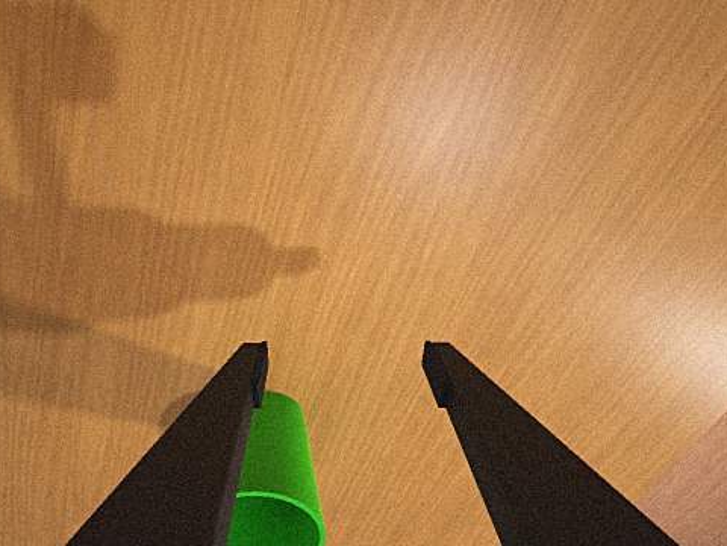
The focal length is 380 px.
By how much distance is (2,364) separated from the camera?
0.214m

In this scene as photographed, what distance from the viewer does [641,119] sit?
213 mm

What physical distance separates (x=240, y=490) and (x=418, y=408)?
0.464 ft

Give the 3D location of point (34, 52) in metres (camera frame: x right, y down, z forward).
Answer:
(-0.150, -0.100, 0.155)

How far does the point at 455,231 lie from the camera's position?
0.732ft

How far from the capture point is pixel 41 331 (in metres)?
0.209

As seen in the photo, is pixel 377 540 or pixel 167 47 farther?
pixel 377 540

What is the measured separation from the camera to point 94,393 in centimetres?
23.3

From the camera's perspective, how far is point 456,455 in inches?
11.88

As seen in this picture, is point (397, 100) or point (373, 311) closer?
point (397, 100)

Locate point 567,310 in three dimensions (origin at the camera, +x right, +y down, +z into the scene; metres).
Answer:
(0.129, 0.024, 0.258)

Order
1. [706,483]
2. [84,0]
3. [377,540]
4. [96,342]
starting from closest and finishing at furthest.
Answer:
[84,0]
[96,342]
[377,540]
[706,483]

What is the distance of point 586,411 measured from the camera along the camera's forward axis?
0.299 m

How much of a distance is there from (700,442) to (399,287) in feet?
7.003

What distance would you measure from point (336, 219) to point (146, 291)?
12.1 cm

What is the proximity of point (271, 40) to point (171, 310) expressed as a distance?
15.7 centimetres

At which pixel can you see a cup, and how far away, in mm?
(277, 476), 187 mm

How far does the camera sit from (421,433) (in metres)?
0.287
